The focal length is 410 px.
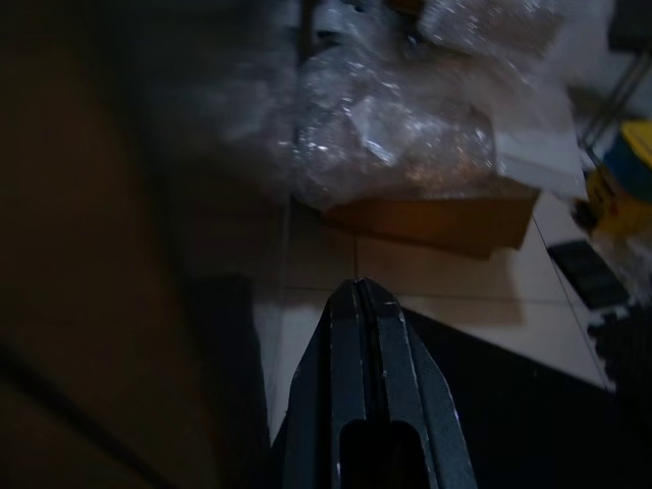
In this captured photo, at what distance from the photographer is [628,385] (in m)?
0.906

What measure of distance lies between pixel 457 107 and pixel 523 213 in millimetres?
271

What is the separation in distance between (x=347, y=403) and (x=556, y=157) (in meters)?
0.900

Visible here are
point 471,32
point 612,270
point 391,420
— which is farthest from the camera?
point 612,270

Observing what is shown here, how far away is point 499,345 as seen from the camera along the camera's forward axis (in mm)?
957

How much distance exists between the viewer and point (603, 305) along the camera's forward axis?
1.041 meters

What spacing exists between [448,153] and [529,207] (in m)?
0.236

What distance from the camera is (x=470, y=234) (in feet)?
3.036

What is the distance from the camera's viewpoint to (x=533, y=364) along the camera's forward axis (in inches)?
36.70

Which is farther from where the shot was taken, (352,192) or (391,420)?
(352,192)

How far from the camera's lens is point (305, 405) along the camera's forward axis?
0.070 metres

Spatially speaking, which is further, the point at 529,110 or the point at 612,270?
the point at 612,270

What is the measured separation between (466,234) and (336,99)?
421 millimetres

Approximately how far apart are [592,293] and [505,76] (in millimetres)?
640

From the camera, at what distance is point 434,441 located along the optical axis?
0.065 metres

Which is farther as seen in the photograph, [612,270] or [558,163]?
[612,270]

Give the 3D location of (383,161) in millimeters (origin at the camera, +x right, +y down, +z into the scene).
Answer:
(106, -158, 754)

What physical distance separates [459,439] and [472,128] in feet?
2.633

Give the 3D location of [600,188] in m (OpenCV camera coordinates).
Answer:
(0.776, -0.164, 1.138)

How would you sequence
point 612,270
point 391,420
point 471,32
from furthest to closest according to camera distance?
point 612,270
point 471,32
point 391,420

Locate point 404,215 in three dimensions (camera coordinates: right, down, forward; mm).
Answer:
(174, -69, 900)

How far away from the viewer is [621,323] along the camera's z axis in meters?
0.947

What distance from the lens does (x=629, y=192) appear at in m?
1.050
